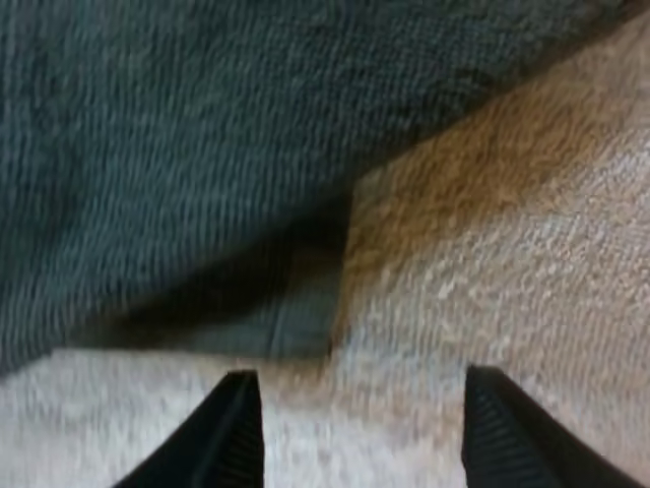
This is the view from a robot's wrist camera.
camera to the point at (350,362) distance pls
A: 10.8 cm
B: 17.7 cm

B

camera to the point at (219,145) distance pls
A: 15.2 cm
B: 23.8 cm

A

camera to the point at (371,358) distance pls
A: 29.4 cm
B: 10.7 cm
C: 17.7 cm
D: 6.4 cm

C

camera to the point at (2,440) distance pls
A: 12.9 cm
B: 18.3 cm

B

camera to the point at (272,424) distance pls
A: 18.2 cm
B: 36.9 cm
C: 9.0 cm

A

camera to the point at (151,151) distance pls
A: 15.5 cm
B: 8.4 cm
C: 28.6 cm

A

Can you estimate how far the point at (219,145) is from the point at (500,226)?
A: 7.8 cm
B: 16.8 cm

A

